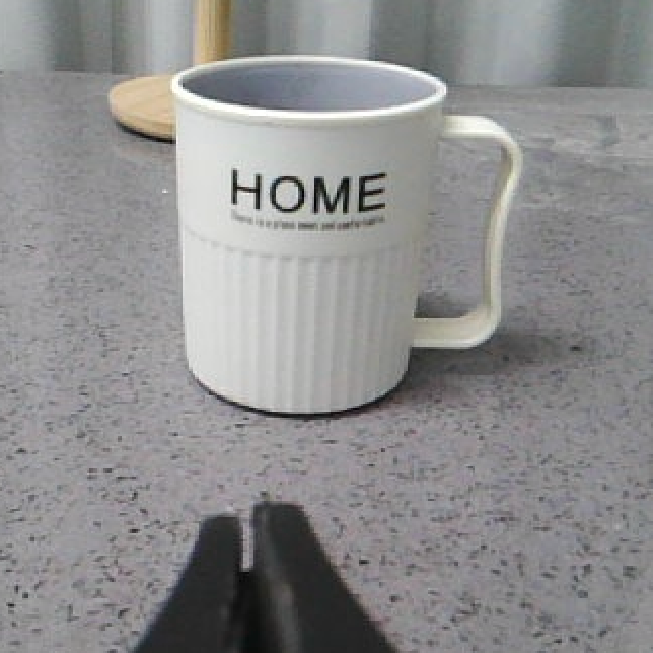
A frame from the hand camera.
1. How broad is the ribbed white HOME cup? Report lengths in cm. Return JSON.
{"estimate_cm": 10.4}
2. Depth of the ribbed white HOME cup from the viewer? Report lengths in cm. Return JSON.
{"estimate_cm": 28.4}
